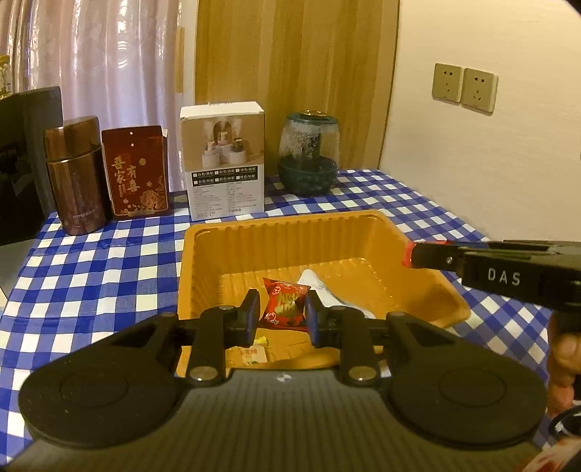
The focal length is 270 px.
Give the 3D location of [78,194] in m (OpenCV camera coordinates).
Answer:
(-0.341, -0.059, 0.354)

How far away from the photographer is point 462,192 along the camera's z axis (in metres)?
0.507

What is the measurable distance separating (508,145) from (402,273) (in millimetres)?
369

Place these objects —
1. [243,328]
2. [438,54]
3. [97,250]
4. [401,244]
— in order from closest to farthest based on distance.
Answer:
1. [243,328]
2. [401,244]
3. [97,250]
4. [438,54]

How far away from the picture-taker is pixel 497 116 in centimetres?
37.8

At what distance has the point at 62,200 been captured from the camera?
345 millimetres

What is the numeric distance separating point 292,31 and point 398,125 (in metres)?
0.371

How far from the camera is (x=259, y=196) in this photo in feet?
1.553

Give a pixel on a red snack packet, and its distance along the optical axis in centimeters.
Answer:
[285, 303], 14.5 centimeters

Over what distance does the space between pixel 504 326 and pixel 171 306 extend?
441 millimetres

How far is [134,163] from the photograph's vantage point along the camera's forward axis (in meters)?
0.393

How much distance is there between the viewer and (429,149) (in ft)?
1.875

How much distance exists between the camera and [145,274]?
0.329 meters

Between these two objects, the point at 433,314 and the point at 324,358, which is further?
the point at 433,314

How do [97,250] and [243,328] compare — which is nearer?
[243,328]

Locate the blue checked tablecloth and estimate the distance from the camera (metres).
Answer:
(90, 261), 0.331 metres

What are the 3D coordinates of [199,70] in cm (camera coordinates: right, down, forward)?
(-16.0, -30.7, 44.1)

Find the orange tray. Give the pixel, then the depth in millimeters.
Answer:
[204,250], 325 millimeters

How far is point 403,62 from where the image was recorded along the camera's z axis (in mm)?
563

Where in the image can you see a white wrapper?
(316,286)

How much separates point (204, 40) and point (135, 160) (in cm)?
26.6
